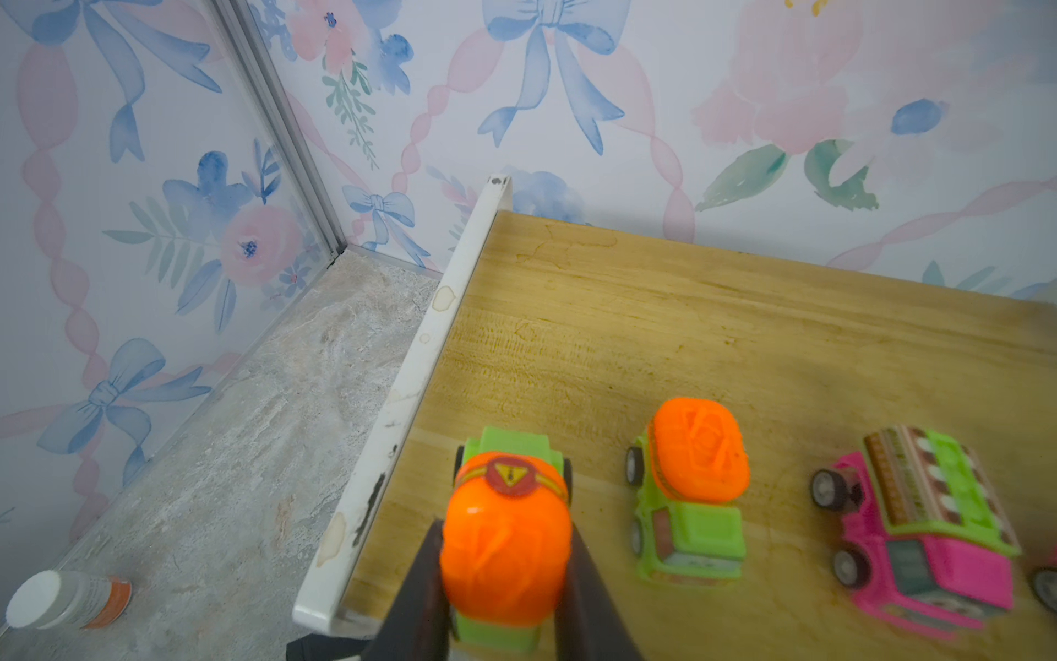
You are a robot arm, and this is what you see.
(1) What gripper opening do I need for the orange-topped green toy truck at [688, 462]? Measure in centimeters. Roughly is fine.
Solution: About 3cm.
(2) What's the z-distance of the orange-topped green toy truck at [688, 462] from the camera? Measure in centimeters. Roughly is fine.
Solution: About 11cm.
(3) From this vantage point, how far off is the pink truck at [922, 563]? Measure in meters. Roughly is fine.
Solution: About 0.10m.
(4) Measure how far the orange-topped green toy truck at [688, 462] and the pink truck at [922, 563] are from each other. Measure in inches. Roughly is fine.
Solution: About 3in.
